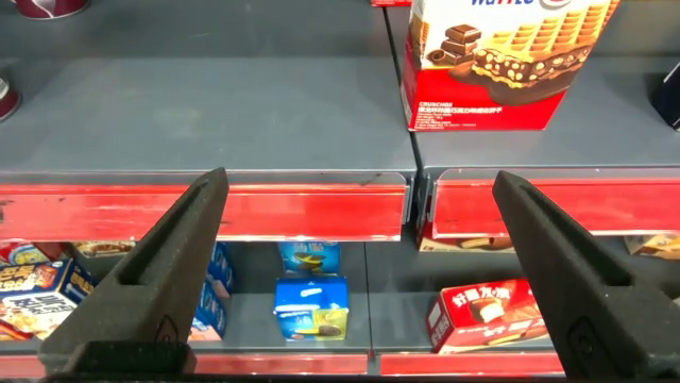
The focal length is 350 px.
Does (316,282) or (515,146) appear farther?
(316,282)

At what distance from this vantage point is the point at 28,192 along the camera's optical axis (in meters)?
0.21

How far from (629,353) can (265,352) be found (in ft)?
1.77

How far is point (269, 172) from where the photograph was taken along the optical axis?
22.2cm

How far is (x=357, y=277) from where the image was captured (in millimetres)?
610

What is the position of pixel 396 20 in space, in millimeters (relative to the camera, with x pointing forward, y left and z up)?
(350, -59, 171)

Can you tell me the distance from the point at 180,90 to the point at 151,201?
0.10 metres

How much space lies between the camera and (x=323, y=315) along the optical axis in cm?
46.0

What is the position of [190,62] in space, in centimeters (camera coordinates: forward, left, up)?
(30.3, 12.9, 11.2)

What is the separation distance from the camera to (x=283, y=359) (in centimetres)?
53.2

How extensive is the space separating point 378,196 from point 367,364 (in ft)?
1.37

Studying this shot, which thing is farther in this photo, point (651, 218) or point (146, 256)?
point (651, 218)

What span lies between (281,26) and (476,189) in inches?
9.81

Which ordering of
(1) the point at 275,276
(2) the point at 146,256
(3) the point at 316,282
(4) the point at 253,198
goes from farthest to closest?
(1) the point at 275,276 → (3) the point at 316,282 → (4) the point at 253,198 → (2) the point at 146,256

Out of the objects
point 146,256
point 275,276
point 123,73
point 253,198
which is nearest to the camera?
point 146,256

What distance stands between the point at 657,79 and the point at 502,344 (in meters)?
0.39

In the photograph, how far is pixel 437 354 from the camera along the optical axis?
523 mm

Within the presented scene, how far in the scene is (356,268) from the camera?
0.62 m

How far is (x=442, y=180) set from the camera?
0.709 feet

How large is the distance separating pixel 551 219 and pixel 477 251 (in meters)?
0.58

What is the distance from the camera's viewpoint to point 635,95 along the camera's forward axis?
265 mm

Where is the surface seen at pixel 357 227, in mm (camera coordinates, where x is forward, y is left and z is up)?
(229, -13, -24)

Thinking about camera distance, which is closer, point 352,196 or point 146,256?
point 146,256
